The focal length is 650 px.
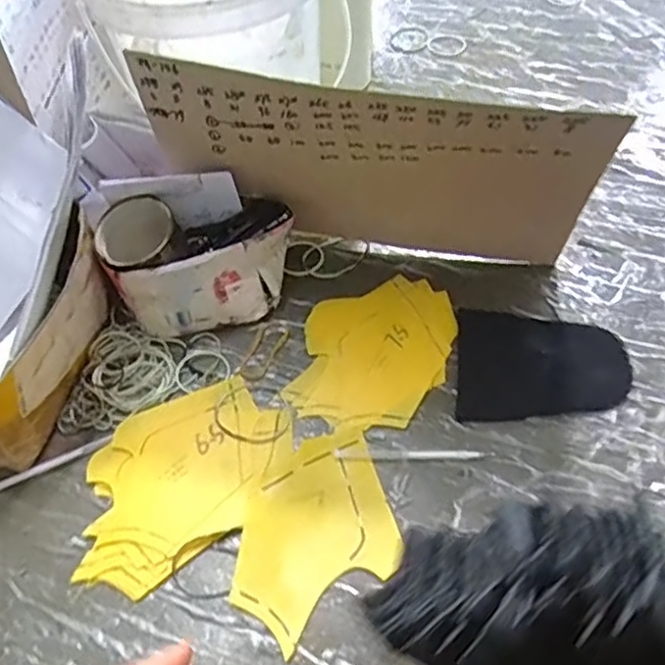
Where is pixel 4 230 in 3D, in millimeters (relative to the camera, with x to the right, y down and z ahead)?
(-233, -72, 462)

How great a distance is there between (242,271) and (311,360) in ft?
0.291

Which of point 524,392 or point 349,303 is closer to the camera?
point 524,392

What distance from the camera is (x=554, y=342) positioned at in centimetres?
50.2

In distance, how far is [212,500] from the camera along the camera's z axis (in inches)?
17.24

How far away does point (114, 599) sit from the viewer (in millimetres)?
407

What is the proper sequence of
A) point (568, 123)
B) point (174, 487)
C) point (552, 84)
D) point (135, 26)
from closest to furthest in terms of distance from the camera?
point (568, 123)
point (174, 487)
point (135, 26)
point (552, 84)

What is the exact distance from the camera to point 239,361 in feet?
1.685

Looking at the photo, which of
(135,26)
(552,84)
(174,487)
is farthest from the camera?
(552,84)

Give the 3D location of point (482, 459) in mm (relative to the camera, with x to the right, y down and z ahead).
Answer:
(103, 87, 447)

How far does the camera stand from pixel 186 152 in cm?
48.8

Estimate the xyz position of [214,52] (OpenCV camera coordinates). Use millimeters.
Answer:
(-96, -227, 526)

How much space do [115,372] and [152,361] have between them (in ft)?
0.095

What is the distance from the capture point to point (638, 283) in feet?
1.732

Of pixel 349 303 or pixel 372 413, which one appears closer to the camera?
pixel 372 413

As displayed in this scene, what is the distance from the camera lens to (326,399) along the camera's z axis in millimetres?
486

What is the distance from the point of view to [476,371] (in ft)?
1.615

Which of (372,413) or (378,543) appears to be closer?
(378,543)

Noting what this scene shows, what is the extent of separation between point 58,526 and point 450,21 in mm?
712

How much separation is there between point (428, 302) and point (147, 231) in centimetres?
23.2

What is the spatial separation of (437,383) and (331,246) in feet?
0.545

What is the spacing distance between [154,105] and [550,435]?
1.175 feet

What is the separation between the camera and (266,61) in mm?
542
